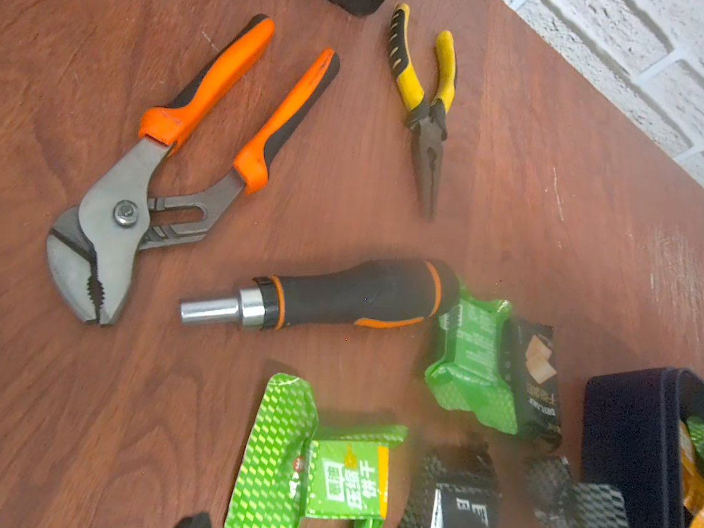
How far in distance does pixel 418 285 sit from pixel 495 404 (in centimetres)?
8.6

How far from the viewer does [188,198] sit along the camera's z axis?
0.664ft

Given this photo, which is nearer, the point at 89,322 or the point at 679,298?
the point at 89,322

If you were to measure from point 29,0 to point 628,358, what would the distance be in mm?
476

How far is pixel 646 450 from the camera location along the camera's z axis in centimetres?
27.5

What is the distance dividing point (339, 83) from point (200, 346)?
191 millimetres

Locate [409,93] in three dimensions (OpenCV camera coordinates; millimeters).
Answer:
(40, -114, 315)

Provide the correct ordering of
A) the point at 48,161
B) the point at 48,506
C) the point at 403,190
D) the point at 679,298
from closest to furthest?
the point at 48,506
the point at 48,161
the point at 403,190
the point at 679,298

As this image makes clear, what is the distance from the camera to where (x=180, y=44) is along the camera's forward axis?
239mm

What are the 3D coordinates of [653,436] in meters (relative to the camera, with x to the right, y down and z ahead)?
(0.193, 0.104, 0.277)

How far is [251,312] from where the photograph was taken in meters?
0.190

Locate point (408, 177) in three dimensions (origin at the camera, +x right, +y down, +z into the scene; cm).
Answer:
(3.9, -5.6, 30.1)

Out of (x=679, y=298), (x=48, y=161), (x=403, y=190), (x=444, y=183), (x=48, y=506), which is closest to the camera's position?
(x=48, y=506)

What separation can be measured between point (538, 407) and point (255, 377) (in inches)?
7.22

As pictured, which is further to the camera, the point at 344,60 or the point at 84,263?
the point at 344,60

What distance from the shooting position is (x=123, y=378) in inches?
6.86

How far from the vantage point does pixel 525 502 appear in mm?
266

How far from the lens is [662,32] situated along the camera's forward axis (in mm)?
481

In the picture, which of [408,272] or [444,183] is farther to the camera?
[444,183]

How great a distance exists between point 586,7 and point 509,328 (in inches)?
14.62

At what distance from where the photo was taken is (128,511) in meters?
0.161

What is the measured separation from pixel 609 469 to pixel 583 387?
6.1 centimetres

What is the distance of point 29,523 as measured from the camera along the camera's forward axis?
144 millimetres
